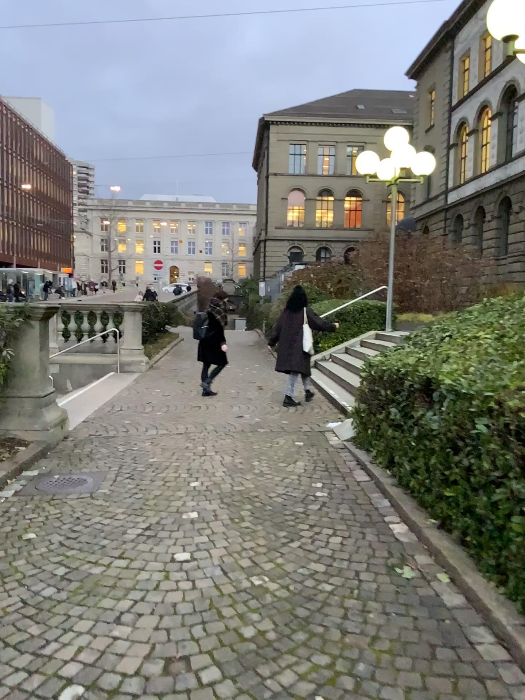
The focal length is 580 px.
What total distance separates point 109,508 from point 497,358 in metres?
2.75

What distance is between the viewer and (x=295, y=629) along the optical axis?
2.57 meters

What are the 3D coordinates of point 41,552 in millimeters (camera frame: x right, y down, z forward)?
(-1279, 1219, 3357)

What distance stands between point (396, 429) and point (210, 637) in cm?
248

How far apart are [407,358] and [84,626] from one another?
3148 mm

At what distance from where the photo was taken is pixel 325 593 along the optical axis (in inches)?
113

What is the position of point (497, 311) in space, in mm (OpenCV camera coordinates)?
(1971, -255, 4828)

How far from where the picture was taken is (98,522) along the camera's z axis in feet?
12.4

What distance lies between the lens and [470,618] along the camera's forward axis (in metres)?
2.62

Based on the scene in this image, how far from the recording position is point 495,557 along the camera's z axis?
2.85 metres

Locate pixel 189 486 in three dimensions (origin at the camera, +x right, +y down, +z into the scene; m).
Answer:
(-0.56, 1.11, 4.43)

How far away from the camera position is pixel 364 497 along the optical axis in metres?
4.22

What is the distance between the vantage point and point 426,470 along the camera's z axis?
12.4 ft

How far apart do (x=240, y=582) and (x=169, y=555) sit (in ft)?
1.67

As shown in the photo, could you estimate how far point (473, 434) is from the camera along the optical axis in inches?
125

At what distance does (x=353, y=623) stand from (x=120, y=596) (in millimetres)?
1129

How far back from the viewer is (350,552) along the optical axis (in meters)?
3.32
